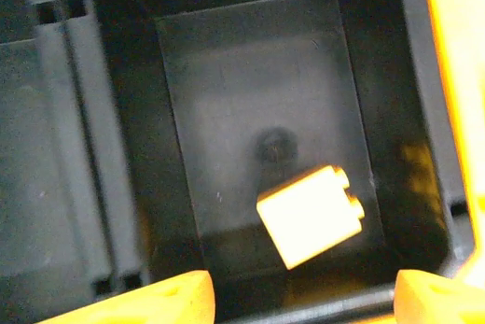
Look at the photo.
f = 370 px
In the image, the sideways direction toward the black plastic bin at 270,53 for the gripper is left.
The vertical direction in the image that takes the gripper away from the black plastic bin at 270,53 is down.
